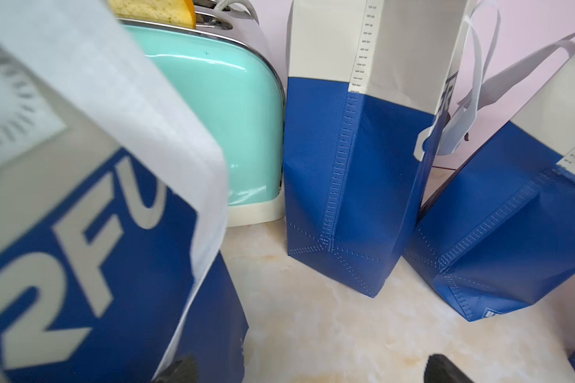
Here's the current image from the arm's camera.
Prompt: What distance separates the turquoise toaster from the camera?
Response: 0.206 meters.

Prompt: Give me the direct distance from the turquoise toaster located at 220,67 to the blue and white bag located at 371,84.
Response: 0.120 meters.

